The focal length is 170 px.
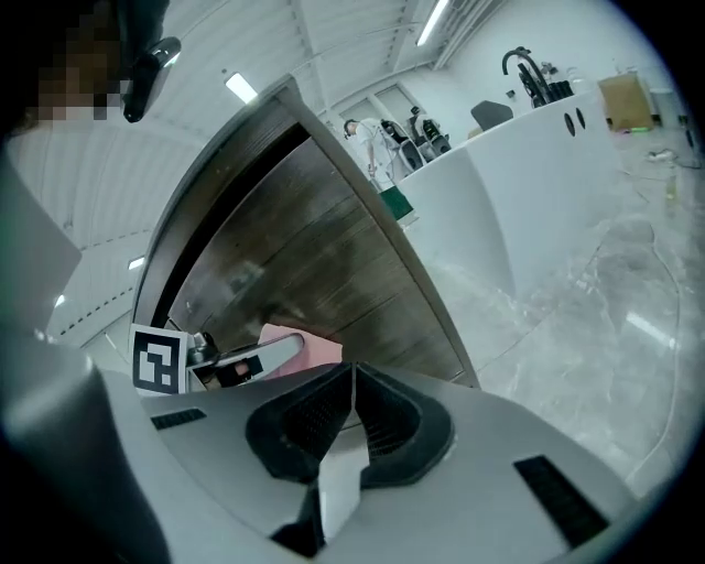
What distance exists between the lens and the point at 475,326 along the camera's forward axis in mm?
528

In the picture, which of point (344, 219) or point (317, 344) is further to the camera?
point (317, 344)

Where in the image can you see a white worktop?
(529, 132)

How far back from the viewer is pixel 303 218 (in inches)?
6.65

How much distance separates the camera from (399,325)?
8.73 inches

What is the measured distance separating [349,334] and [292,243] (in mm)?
138

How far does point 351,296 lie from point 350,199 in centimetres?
11.1

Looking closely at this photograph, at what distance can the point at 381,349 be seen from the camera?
23.5 centimetres

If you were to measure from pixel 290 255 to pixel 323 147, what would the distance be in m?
0.121

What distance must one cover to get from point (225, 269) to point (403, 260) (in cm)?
22.1

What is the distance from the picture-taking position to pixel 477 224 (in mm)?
480

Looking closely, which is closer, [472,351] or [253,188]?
[253,188]

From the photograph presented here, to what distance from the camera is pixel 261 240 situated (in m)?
0.174

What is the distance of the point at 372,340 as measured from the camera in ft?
0.749

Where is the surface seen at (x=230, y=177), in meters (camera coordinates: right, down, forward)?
(-0.138, -0.115, 0.144)

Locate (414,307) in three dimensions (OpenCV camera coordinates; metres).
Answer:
(0.080, 0.036, 0.213)

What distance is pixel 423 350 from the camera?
242mm

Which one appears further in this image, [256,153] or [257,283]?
[257,283]
